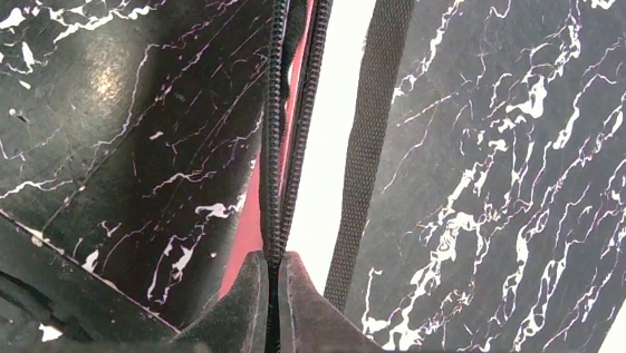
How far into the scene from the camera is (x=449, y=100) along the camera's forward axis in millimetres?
414

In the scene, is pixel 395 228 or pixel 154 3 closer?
pixel 154 3

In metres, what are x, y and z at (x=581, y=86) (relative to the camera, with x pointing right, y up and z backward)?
(0.266, 0.089, -0.499)

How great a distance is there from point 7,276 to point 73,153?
0.081m

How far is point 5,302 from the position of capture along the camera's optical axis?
0.857 ft

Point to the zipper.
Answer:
[275, 96]

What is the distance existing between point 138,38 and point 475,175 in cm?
29.7

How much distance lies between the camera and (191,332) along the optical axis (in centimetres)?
8.4

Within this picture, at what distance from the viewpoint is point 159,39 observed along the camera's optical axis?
0.976 ft

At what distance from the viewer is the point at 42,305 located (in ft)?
0.891

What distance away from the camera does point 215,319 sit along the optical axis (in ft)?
0.291

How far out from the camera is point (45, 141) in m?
0.267

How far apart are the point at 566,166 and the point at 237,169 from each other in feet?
1.130

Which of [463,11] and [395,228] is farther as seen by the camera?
[463,11]

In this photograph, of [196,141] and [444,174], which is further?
[444,174]

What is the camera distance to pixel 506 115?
44.8 centimetres

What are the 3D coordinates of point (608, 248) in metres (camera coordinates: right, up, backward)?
(0.316, -0.078, -0.531)

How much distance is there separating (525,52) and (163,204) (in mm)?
352
